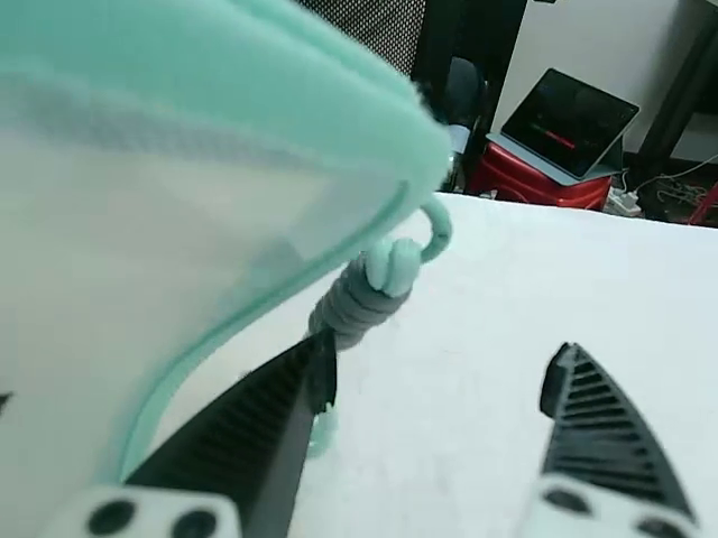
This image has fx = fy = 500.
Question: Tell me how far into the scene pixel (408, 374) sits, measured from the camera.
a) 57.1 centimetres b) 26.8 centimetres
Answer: b)

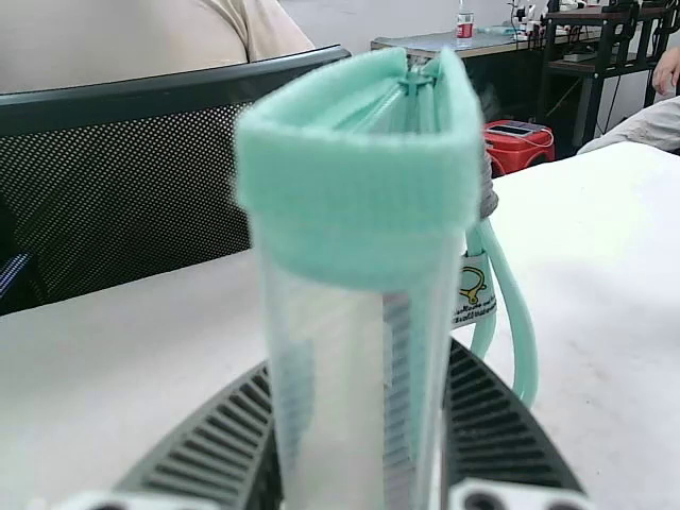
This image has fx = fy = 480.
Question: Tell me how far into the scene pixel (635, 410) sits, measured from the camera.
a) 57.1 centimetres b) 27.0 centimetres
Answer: b)

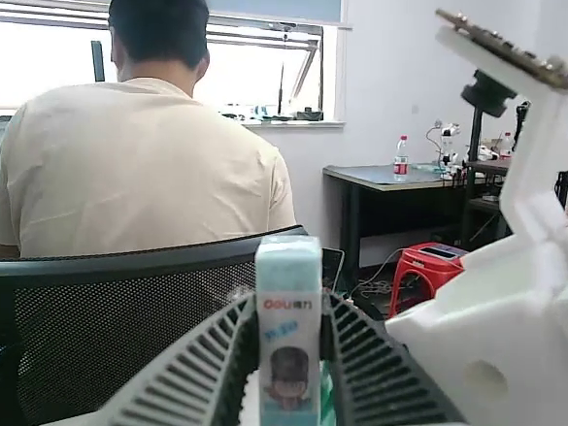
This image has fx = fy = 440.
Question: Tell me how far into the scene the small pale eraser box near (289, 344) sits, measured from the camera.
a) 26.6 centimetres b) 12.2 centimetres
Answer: b)

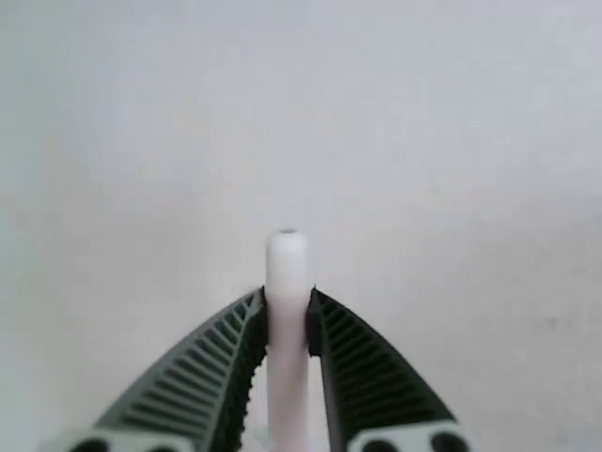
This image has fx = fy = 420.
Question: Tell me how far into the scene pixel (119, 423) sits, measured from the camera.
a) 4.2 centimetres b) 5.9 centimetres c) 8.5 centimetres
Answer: c)

